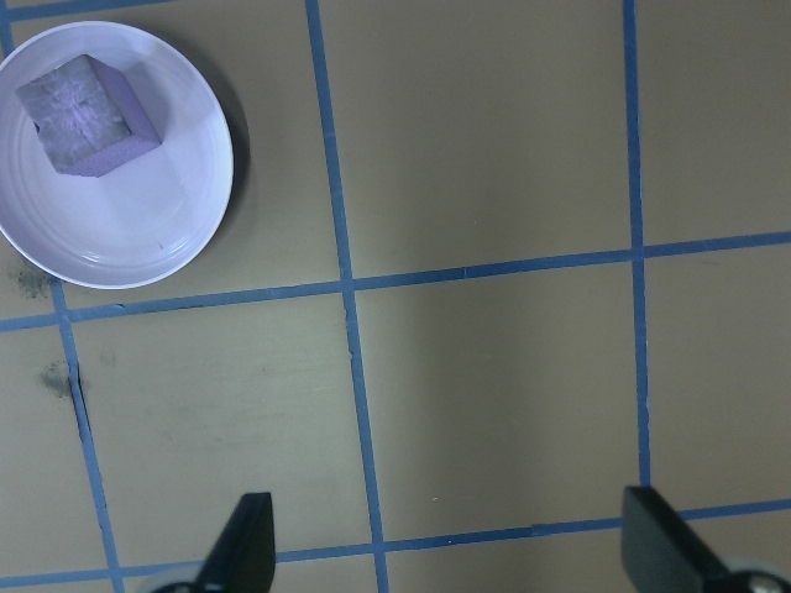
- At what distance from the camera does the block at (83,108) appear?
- 15.5 in from the camera.
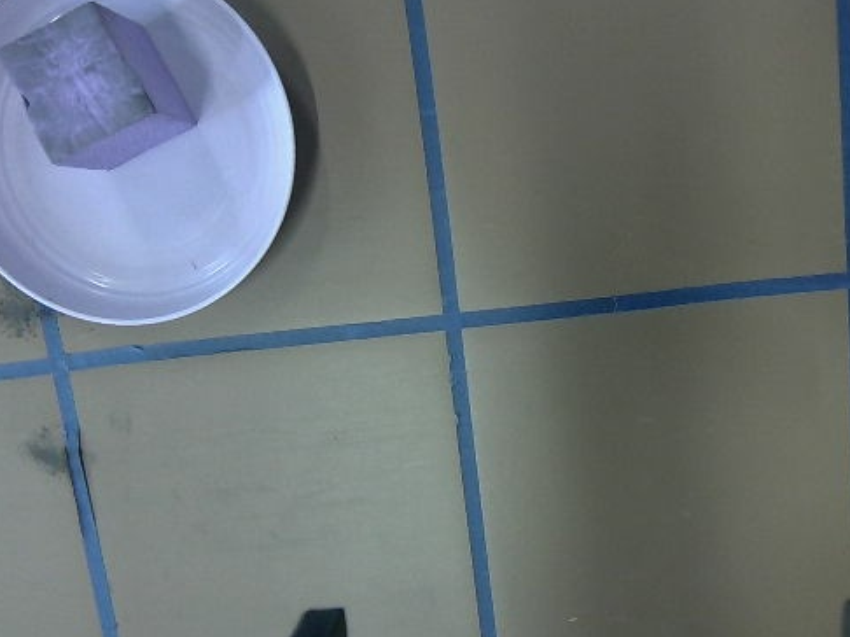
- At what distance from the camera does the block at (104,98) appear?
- 16.0 in from the camera.
